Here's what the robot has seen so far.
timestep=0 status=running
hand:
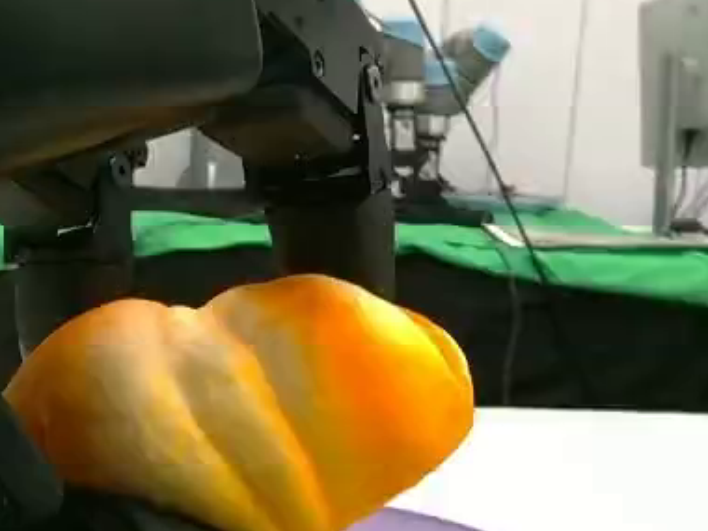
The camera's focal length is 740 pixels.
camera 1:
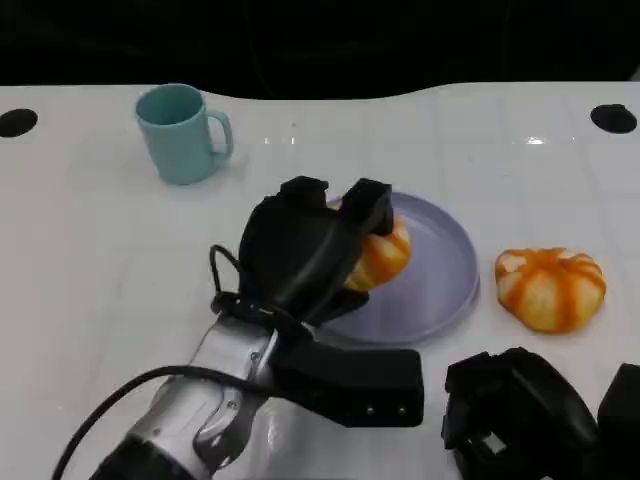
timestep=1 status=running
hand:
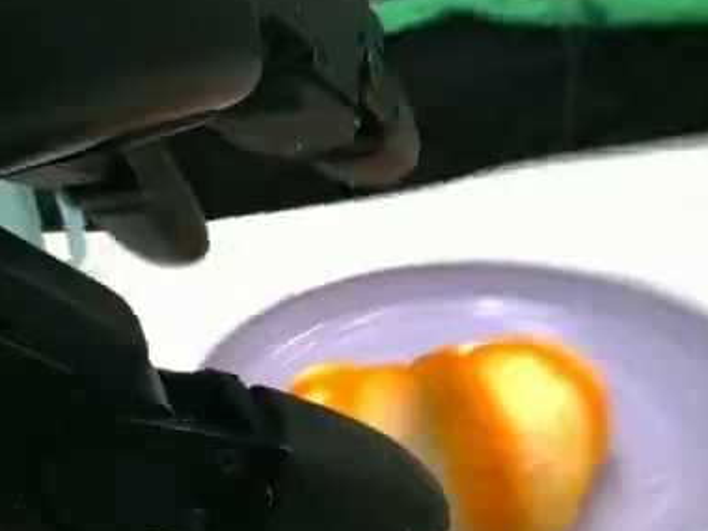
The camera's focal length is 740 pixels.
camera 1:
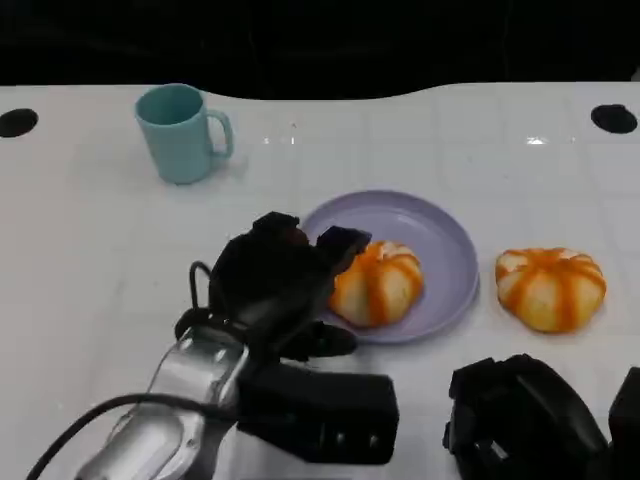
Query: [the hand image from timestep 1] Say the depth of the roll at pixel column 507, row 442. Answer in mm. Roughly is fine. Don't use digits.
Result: One hundred ninety-three millimetres.
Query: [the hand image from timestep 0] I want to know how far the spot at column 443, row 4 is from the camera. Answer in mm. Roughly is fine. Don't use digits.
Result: One thousand nine hundred ten millimetres.
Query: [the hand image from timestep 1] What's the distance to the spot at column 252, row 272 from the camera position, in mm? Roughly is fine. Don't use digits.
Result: Four hundred twenty-seven millimetres.
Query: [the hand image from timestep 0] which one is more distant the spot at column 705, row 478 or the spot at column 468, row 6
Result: The spot at column 468, row 6.
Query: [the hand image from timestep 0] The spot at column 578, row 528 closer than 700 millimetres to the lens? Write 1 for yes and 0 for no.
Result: 1
